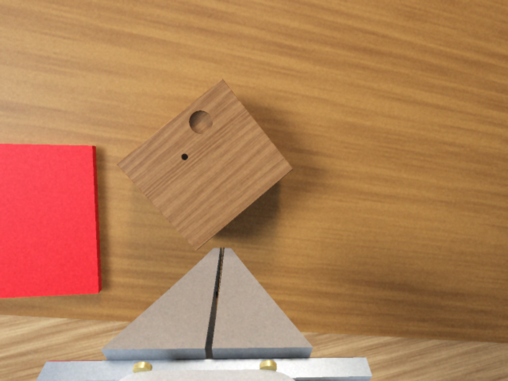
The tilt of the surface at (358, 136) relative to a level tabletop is 0°.
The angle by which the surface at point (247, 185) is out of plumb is 90°.
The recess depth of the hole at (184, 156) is 0.006 metres.
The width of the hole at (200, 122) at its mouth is 0.014 metres.
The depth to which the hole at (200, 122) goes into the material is 0.003 metres.
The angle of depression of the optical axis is 80°.
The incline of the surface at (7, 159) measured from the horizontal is 0°.
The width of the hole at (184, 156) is 0.004 metres.
